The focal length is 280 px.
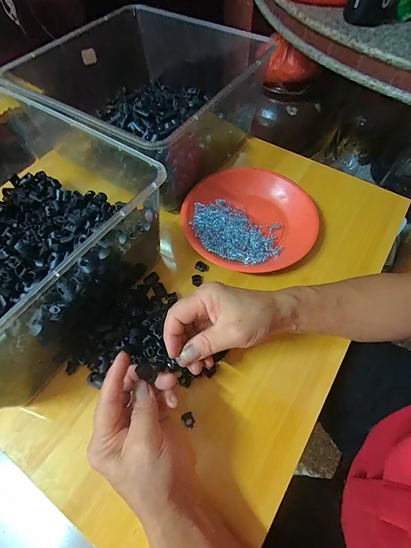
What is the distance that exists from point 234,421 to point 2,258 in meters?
0.33

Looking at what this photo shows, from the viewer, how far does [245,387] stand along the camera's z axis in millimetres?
317

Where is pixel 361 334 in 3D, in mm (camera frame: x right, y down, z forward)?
(177, 68, 313)

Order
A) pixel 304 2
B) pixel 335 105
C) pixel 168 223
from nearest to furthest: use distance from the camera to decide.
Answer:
1. pixel 168 223
2. pixel 304 2
3. pixel 335 105

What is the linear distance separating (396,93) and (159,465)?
29.00 inches

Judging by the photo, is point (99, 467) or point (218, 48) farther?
point (218, 48)

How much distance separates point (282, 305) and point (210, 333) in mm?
75

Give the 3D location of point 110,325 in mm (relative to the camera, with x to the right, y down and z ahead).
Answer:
(-112, 62, 333)

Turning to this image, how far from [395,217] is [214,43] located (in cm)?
43.2

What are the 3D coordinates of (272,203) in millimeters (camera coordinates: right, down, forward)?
(110, -114, 456)

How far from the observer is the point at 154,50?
551mm

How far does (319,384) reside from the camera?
12.10 inches

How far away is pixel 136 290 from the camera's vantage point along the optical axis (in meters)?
0.38

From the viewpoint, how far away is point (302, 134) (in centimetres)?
114.9

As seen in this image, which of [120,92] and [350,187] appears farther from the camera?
[120,92]

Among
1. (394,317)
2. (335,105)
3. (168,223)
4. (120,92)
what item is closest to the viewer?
(394,317)

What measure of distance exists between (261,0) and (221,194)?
2.113 ft

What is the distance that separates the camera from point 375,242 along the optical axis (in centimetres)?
52.3

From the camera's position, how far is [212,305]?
0.25 m

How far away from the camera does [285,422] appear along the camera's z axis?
298 mm

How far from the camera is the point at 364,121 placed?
41.53 inches

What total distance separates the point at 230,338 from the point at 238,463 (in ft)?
0.48

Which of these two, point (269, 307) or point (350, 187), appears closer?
point (269, 307)
